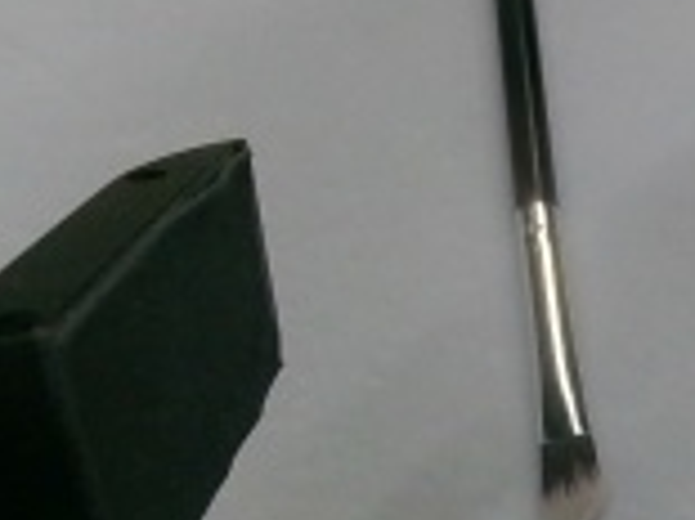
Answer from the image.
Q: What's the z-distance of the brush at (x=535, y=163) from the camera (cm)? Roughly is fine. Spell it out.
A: Seventeen centimetres
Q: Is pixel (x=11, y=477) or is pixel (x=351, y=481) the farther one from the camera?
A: Pixel (x=351, y=481)
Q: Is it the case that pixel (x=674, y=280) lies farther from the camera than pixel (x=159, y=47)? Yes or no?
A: No
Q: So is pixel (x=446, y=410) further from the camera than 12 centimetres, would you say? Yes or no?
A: Yes
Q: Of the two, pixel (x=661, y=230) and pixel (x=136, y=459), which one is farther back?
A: Pixel (x=661, y=230)
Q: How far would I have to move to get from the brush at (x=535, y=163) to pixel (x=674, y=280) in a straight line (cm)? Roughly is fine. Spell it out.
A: Three centimetres
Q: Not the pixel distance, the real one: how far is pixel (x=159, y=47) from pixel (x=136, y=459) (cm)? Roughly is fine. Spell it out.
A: Thirteen centimetres
